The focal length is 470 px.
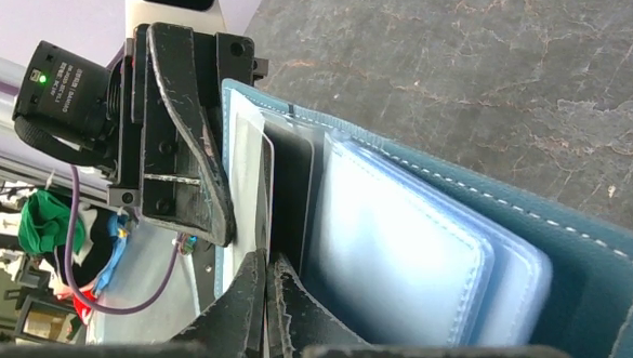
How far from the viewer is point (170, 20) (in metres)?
0.26

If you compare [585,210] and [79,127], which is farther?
[79,127]

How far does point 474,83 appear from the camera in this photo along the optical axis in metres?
0.31

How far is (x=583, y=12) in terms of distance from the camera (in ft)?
0.88

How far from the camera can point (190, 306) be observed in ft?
1.80

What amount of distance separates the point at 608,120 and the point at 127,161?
24.1 cm

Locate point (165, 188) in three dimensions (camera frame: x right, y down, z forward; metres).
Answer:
(-0.079, 0.005, 0.236)

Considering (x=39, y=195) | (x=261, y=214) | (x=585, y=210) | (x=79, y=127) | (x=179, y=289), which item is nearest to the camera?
(x=261, y=214)

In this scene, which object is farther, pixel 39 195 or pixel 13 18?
pixel 39 195

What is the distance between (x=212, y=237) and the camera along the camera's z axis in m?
0.19

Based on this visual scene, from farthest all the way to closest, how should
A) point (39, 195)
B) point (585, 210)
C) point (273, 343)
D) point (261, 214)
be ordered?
point (39, 195)
point (585, 210)
point (261, 214)
point (273, 343)

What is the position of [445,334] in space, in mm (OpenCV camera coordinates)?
(23, 28, 84)

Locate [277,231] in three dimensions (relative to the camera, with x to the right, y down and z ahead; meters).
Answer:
(-0.013, 0.017, 0.146)

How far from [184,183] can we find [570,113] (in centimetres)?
19.8

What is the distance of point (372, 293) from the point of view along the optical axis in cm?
10.5

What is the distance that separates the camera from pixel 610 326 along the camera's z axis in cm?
7.1

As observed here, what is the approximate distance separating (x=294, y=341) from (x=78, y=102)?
0.885ft

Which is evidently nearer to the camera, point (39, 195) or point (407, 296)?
point (407, 296)

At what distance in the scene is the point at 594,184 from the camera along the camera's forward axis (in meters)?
0.23

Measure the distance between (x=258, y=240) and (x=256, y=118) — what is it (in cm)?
4.1

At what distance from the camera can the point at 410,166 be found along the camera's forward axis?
109 mm

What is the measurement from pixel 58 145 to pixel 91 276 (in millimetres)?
732
